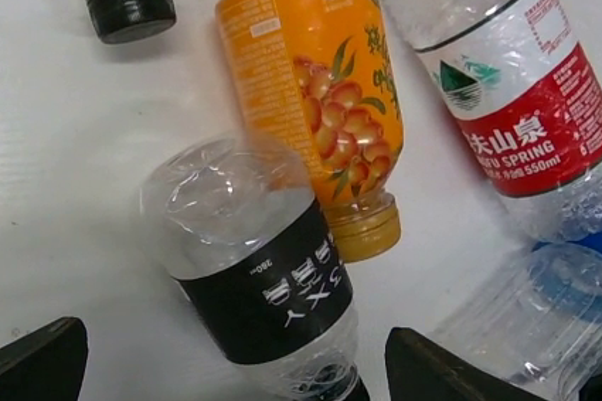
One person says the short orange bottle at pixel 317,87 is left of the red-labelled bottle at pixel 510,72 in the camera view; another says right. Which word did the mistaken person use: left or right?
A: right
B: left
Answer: A: right
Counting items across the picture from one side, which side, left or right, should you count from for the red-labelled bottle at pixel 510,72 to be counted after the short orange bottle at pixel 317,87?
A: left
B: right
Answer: A: left
